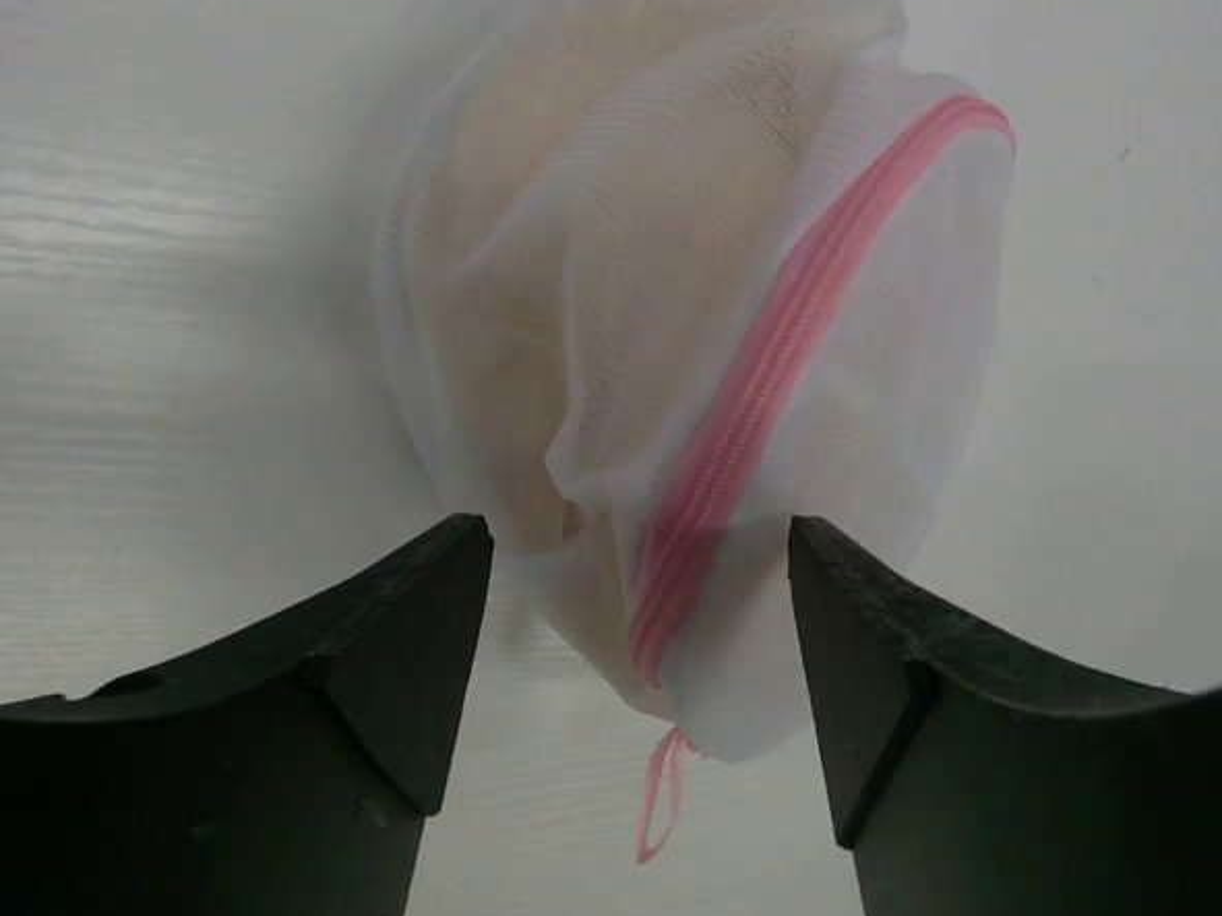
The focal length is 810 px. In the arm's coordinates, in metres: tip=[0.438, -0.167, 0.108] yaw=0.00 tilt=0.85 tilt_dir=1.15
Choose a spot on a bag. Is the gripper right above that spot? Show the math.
Bag: at (797, 331)
Going straight down, the gripper lands at: (635, 529)
Gap right in the picture ≈ 0.021 m
Gap up in the picture ≈ 0.036 m
Picture right, in the arm's axes = (cos(yaw), sin(yaw)) = (cos(0.00), sin(0.00)) = (1.000, 0.000)
Picture up, in the arm's axes = (-sin(yaw), cos(yaw)) = (0.000, 1.000)
Move = gap right × picture right + gap up × picture up = 0.021 × (1.000, 0.000) + 0.036 × (0.000, 1.000) = (0.021, 0.036) m
New position = tip + move = (0.438, -0.167) + (0.021, 0.036) = (0.459, -0.131) m
Length of the move = √(0.021² + 0.036²) = 0.042 m
Lined up (within 0.02 m)? 0.042 ≥ 0.02, so no
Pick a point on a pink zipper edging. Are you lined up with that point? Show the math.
Pink zipper edging: at (724, 451)
Going straight down, the gripper lands at: (635, 529)
Gap right in the picture ≈ 0.010 m
Gap up in the picture ≈ 0.016 m
Picture right, in the arm's axes = (cos(yaw), sin(yaw)) = (cos(0.00), sin(0.00)) = (1.000, 0.000)
Picture up, in the arm's axes = (-sin(yaw), cos(yaw)) = (0.000, 1.000)
Move = gap right × picture right + gap up × picture up = 0.010 × (1.000, 0.000) + 0.016 × (0.000, 1.000) = (0.010, 0.016) m
New position = tip + move = (0.438, -0.167) + (0.010, 0.016) = (0.448, -0.151) m
Length of the move = √(0.010² + 0.016²) = 0.019 m
Lined up (within 0.02 m)? 0.019 < 0.02, so yes
